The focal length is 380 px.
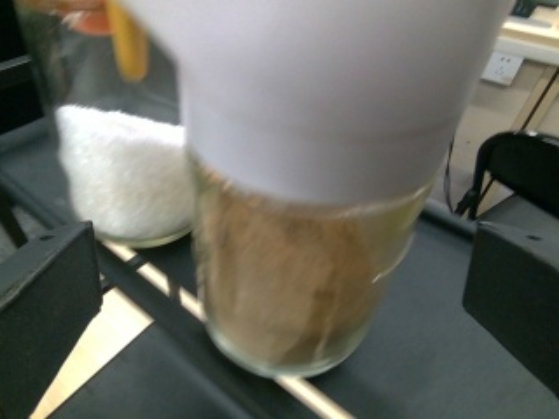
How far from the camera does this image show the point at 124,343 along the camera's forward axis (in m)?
0.426

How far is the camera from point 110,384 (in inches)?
15.34

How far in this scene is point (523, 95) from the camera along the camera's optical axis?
1.216 m

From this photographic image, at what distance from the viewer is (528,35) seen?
114.2 centimetres

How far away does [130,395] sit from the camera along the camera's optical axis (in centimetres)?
38.4

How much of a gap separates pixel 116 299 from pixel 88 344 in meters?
0.063

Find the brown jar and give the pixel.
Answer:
[297, 262]

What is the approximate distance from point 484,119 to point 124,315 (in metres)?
1.298

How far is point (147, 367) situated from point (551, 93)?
1.317m

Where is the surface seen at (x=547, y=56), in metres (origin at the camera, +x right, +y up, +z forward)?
(0.751, 0.431, 1.129)

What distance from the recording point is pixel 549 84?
116.3 centimetres

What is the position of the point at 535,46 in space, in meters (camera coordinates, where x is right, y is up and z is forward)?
(0.724, 0.465, 1.136)

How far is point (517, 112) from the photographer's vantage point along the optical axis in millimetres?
1246

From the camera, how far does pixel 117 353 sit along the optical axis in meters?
0.415
